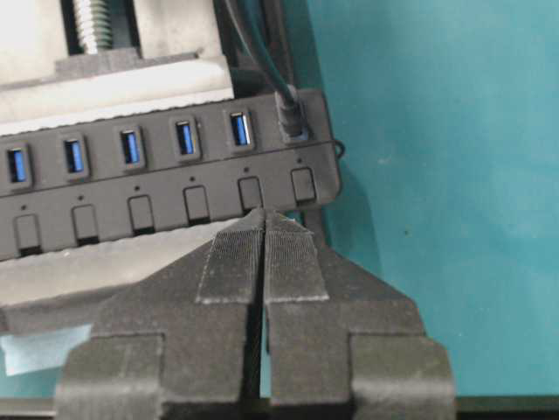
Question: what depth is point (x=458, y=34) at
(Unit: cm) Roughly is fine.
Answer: 28 cm

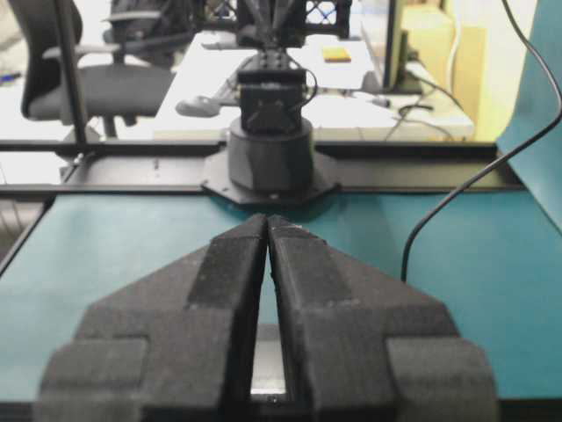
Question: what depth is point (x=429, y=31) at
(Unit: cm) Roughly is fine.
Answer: 184 cm

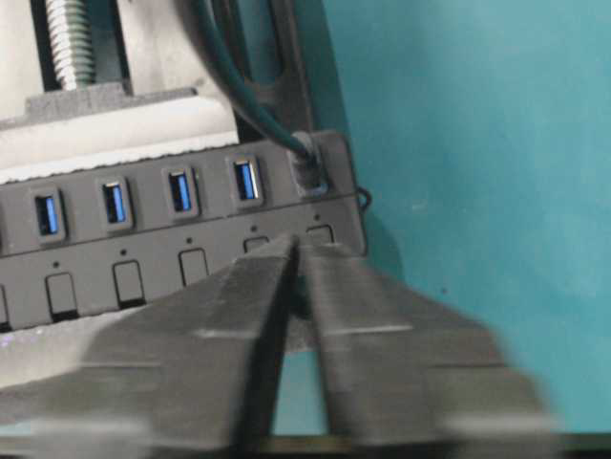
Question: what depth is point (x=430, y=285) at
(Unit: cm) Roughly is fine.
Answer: 25 cm

